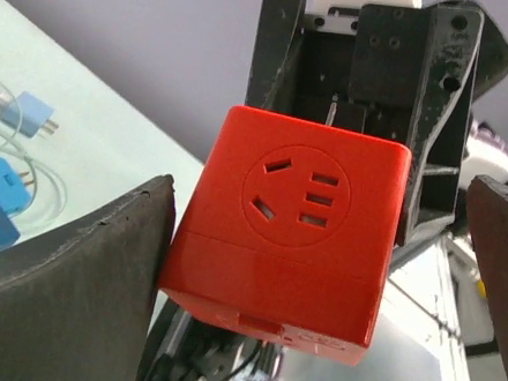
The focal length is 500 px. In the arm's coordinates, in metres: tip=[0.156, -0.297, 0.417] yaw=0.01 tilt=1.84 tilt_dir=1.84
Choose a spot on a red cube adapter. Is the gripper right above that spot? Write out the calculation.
Red cube adapter: at (274, 274)
Where the gripper would land: (321, 188)
Error right in the picture ≈ -0.003 m
Error up in the picture ≈ -0.026 m
Picture right, in the arm's axes = (cos(yaw), sin(yaw)) = (cos(0.01), sin(0.01)) = (1.000, 0.010)
Picture up, in the arm's axes = (-sin(yaw), cos(yaw)) = (-0.010, 1.000)
Move = error right * picture right + error up * picture up = -0.003 * (1.000, 0.010) + (-0.026) * (-0.010, 1.000) = (-0.003, -0.026) m
New position = tip + move = (0.156, -0.297) + (-0.003, -0.026) = (0.153, -0.323) m
Distance to move = sqrt((-0.003)^2 + (-0.026)^2) = 0.026 m
Lined up (within 0.02 m)? 0.026 >= 0.02, so no
